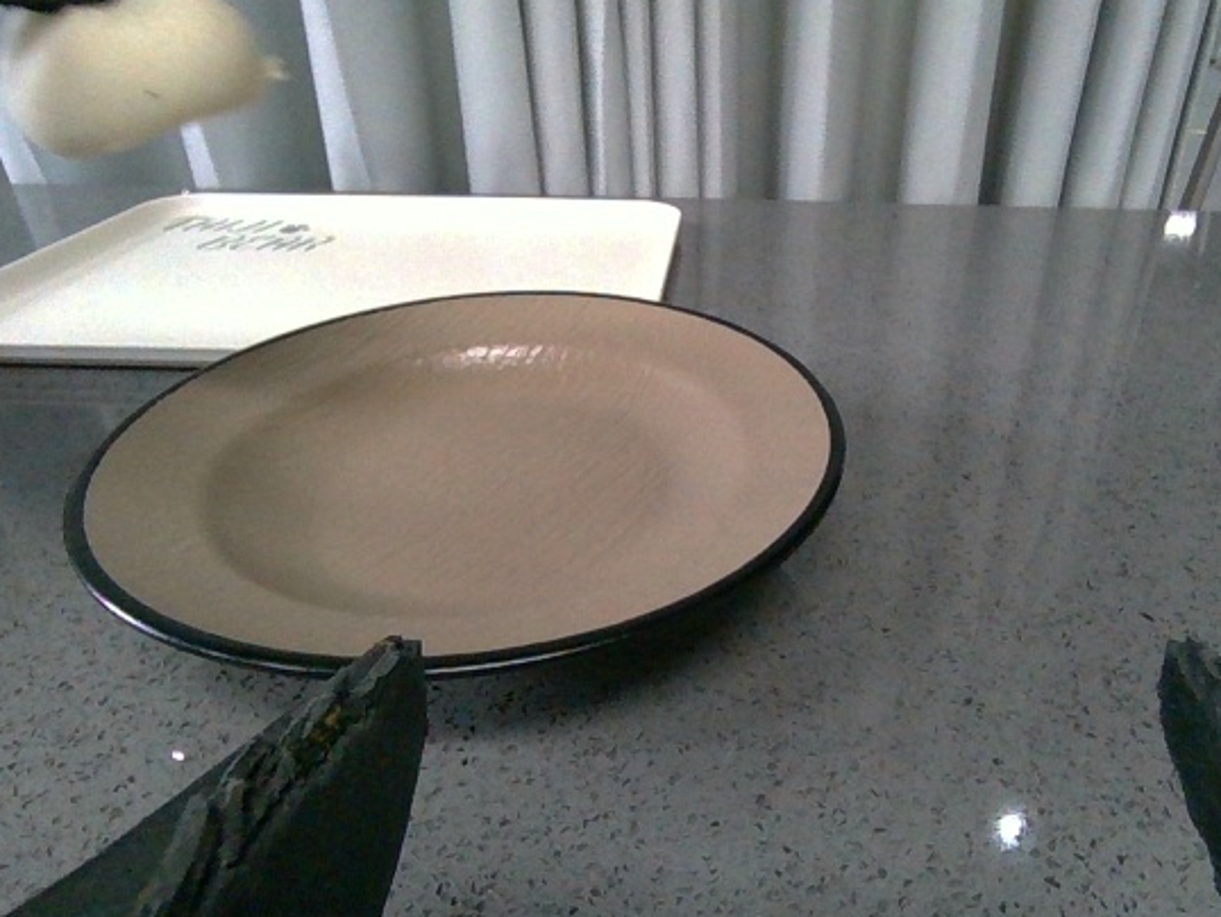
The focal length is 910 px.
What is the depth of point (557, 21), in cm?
63.5
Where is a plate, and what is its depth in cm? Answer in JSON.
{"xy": [461, 464], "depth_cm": 31.8}
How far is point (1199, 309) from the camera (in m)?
0.51
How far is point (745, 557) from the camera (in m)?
0.23
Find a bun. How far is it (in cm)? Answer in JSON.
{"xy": [130, 62], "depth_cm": 26.5}
